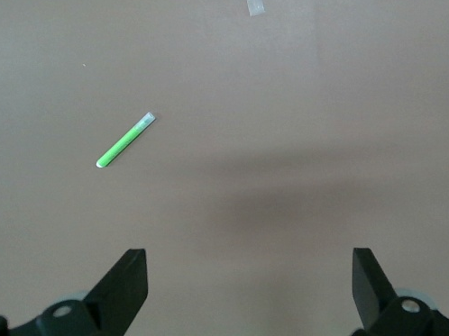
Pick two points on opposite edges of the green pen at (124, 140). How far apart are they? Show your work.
True size ≈ 13.4 cm
Edge pixels: (98, 167), (152, 114)
Size in pixels = √((152 − 98)² + (167 − 114)²) = 76 px
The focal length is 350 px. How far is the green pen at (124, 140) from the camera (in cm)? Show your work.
Depth = focal length × true size / size in pixels = 350 × 13.4 / 76 = 61.7 cm
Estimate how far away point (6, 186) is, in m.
0.617
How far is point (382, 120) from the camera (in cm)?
57.2
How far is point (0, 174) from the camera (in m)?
0.614
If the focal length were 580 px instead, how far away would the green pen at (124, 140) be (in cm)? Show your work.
Depth = focal length × true size / size in pixels = 580 × 13.4 / 76 = 102.3 cm
